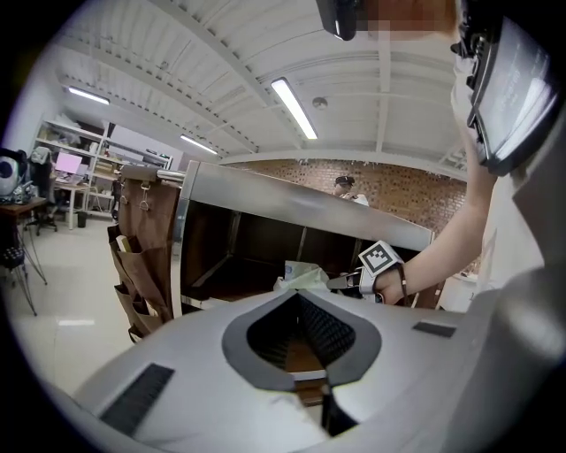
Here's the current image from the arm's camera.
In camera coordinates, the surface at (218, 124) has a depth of 2.240 m.
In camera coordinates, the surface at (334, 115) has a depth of 1.682 m.
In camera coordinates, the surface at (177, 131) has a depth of 2.370 m.
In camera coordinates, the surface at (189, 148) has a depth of 3.045 m.
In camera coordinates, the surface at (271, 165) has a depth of 2.964 m.
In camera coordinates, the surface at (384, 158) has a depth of 1.932 m.
